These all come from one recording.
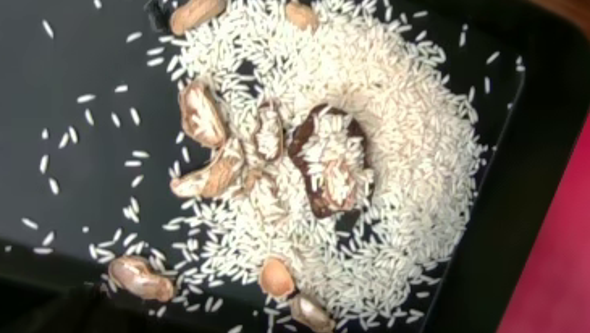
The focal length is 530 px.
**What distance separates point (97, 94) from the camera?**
About 8.5 inches

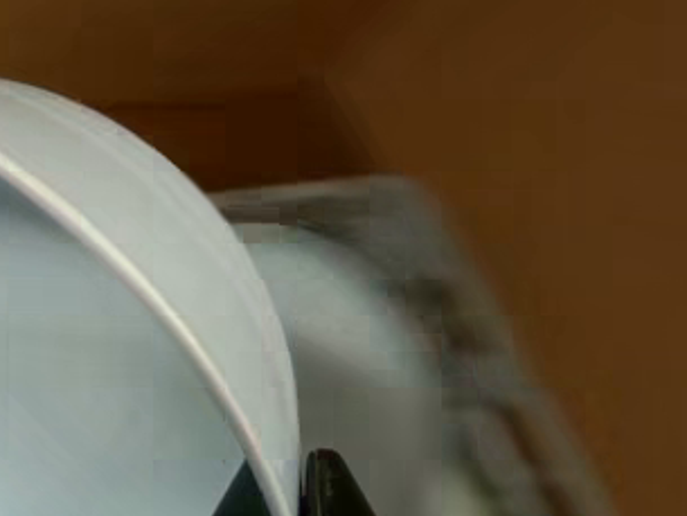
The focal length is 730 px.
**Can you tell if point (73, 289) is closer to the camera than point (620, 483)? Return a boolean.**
True

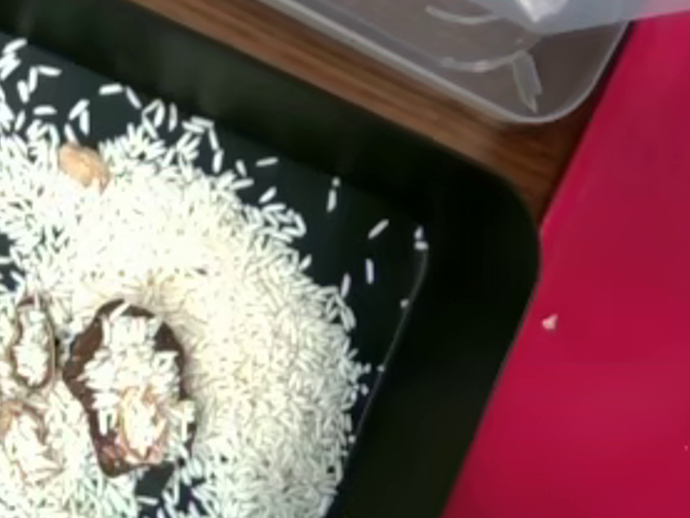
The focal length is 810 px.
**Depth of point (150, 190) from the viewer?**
About 8.4 inches

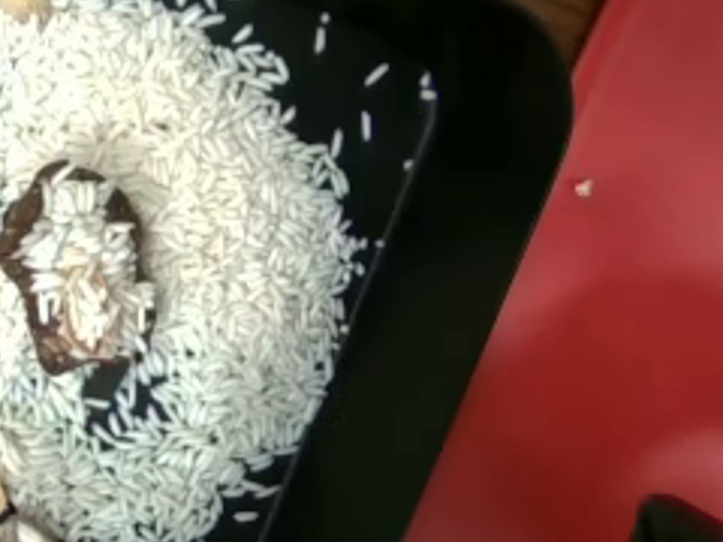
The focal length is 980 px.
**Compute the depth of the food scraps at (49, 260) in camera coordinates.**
About 7.4 inches

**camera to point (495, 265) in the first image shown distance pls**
About 8.5 inches

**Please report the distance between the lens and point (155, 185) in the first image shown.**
About 8.8 inches

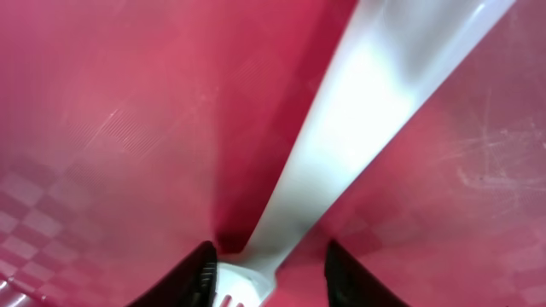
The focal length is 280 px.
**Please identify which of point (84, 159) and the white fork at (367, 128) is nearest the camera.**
The white fork at (367, 128)

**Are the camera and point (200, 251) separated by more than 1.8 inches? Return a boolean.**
True

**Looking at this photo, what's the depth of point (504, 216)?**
About 3.0 inches

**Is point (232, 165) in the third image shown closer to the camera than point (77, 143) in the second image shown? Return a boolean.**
False

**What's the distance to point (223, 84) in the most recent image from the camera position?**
About 2.5 inches

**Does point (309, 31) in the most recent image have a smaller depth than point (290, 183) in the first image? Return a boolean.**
True

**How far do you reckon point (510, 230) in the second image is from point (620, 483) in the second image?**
About 6.8 inches

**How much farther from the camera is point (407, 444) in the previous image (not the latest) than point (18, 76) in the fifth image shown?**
6.3 inches

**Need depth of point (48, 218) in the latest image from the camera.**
About 3.9 inches

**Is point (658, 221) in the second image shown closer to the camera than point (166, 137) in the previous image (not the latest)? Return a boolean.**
False

